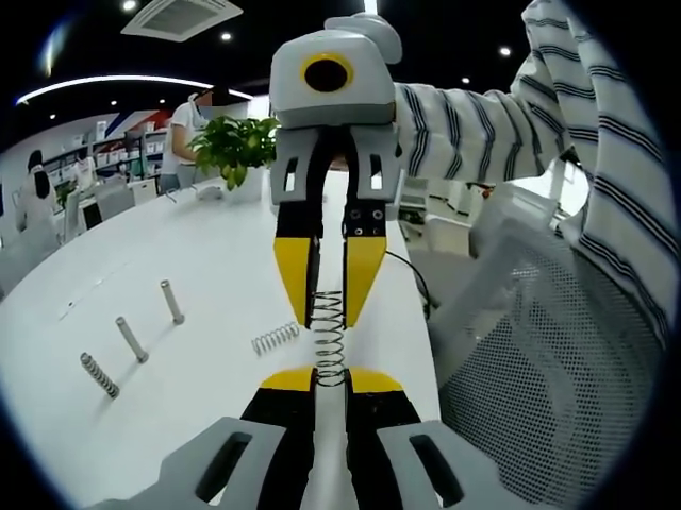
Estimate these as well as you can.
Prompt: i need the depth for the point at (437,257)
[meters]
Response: 1.172m.

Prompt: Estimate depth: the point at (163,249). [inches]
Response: Estimated at 15.7in.

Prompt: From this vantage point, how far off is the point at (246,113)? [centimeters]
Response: About 462.2cm.

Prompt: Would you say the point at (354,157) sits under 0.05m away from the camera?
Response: no

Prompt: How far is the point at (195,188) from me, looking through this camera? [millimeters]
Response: The depth is 1057mm.

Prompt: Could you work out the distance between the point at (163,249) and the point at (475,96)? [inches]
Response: About 24.4in.

